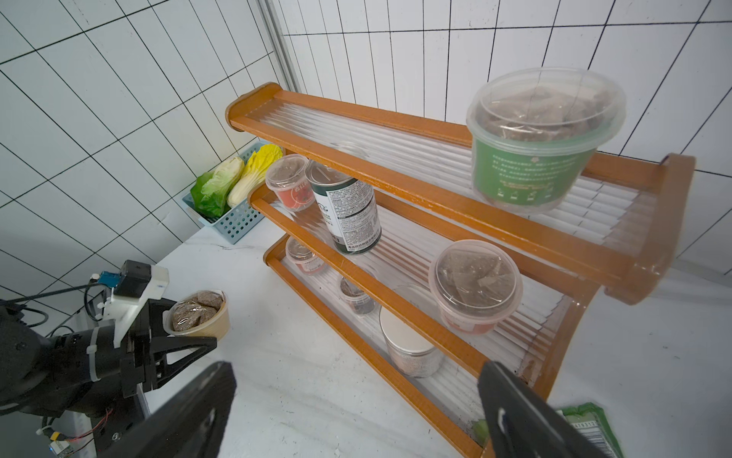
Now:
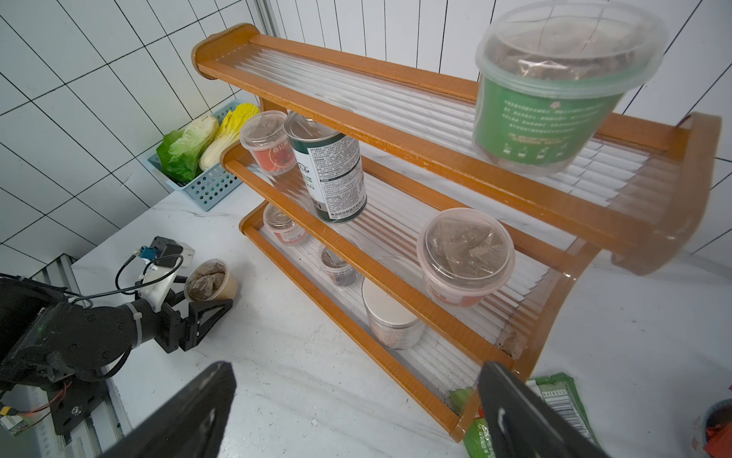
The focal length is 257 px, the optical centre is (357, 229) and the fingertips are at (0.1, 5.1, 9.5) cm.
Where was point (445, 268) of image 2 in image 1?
[455, 298]
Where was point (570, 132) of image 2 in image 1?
[552, 179]
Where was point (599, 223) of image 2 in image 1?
[586, 257]
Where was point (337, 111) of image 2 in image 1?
[351, 159]
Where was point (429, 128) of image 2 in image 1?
[436, 171]
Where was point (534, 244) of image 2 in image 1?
[545, 271]
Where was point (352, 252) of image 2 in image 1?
[368, 282]
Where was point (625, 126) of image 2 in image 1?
[611, 166]
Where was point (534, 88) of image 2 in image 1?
[514, 148]
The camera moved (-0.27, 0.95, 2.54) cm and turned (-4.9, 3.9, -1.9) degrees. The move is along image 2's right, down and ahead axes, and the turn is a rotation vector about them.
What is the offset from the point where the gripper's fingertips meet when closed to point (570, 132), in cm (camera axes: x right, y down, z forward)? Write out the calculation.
In image 1: (552, 179)
Lens distortion: small
With the camera's turn undone = (552, 179) rotated by (4.9, -3.9, 1.9) degrees = (531, 165)
Parallax in x = 531 - 570 = -39 px
Pixels from centre = 531 - 357 = 174 px
Depth = (focal length × move right - pixels from centre × move ahead) / parallax = (257 × (-0.27) - 174 × 2.54) / (-39) = (-69.39 - 441.96) / (-39) = -511.35 / (-39) = 13.1 cm
Right of the camera ≈ 10.9 cm
Down from the camera ≈ -4.6 cm
From the fingertips = (right, down, depth) - fingertips = (10.9, -4.6, 13.1) - (0.1, 5.1, 9.5) = (10.8, -9.7, 3.6) cm
Between the fingers? no
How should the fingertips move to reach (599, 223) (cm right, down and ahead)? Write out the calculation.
In image 1: (586, 257)
Lens distortion: small
With the camera's turn undone = (586, 257) rotated by (4.9, -3.9, 1.9) degrees = (554, 241)
Parallax in x = 554 - 599 = -45 px
Pixels from centre = 554 - 357 = 197 px
Depth = (focal length × move right - pixels from centre × move ahead) / parallax = (257 × (-0.27) - 197 × 2.54) / (-45) = (-69.39 - 500.38) / (-45) = -569.77 / (-45) = 12.7 cm
Right of the camera = (x - centre x) × depth / focal length = (599 - 357) × 12.7 / 257 = 12.0 cm
Down from the camera = (y - centre y) × depth / focal length = (223 - 229) × 12.7 / 257 = -0.3 cm
From the fingertips = (right, down, depth) - fingertips = (12.0, -0.3, 12.7) - (0.1, 5.1, 9.5) = (11.9, -5.4, 3.2) cm
Between the fingers? no
